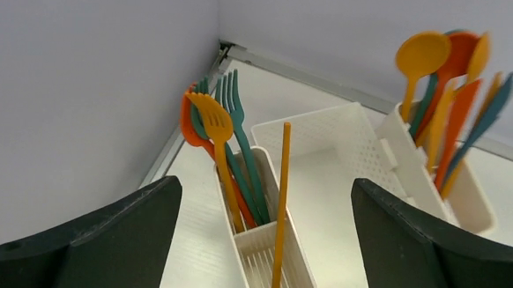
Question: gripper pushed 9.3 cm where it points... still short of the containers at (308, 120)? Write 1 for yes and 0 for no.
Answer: 1

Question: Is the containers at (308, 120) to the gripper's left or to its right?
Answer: right

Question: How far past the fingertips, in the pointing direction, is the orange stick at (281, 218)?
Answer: 1.4 in

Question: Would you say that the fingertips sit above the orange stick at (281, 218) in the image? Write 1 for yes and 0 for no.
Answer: 1

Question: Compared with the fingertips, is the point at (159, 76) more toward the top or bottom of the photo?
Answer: top

